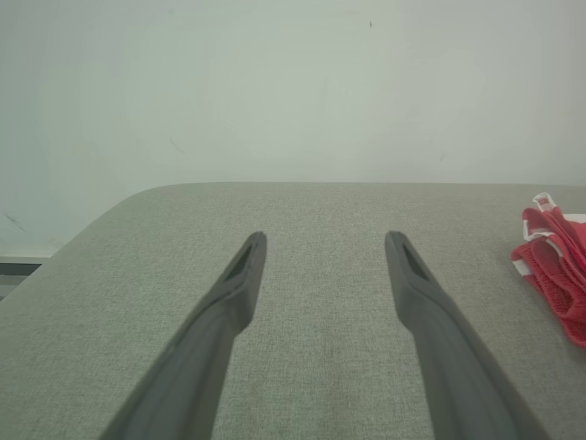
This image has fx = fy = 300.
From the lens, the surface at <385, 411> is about 18.2 centimetres away.
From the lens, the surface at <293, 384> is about 20.3 centimetres away.
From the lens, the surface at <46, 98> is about 63.4 centimetres away.
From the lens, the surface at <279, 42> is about 56.4 centimetres away.
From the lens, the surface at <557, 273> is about 23.1 centimetres away.
